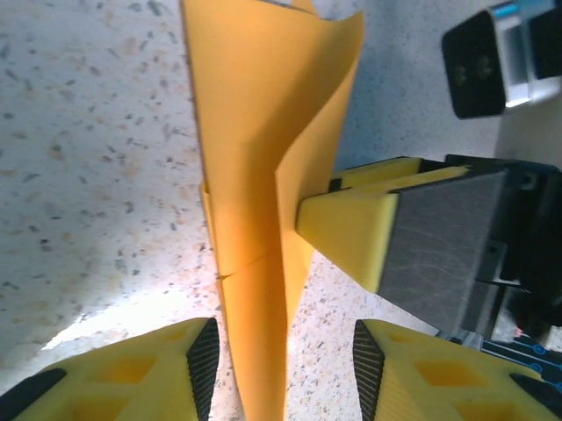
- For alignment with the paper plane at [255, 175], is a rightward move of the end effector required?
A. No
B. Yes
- A.
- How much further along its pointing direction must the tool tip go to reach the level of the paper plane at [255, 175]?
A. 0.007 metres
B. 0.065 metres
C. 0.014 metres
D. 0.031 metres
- B.
